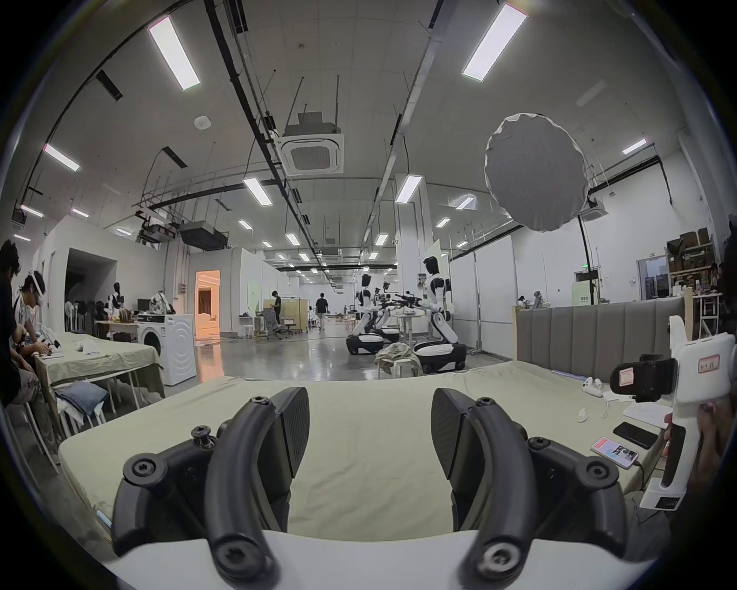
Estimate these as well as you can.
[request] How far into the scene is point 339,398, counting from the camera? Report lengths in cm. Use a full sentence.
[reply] Seen from the camera, point 339,398 lies at a depth of 90.4 centimetres.
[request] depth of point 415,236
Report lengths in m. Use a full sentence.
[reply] The camera sees point 415,236 at a depth of 6.596 metres.
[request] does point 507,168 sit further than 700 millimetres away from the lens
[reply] yes
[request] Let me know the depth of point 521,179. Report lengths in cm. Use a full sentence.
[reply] The distance between the lens and point 521,179 is 112.8 centimetres.
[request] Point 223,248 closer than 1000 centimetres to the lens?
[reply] yes
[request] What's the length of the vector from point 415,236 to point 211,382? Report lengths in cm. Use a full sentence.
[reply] The distance from point 415,236 to point 211,382 is 653.9 centimetres.
